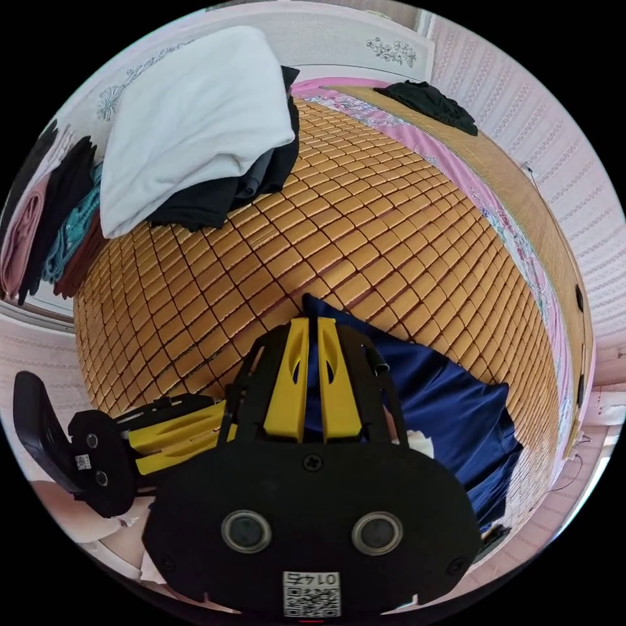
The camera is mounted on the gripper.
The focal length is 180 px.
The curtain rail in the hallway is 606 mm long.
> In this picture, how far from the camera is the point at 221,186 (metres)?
It's 0.159 m away.
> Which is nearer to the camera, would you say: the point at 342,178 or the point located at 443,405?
The point located at 443,405.
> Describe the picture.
A fisheye view shows black and yellow grippers over a tan tiled mat, with dark blue fabric at the gripper and folded clothes stacked nearby.
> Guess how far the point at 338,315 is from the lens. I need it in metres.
Its depth is about 0.176 m.
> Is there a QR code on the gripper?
Yes, there is.
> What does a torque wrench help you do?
It lets you tighten a bolt or nut to a set torque.
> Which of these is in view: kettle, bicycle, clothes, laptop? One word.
Clothes
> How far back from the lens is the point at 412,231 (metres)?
Maybe 0.203 m.
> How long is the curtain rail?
606 mm
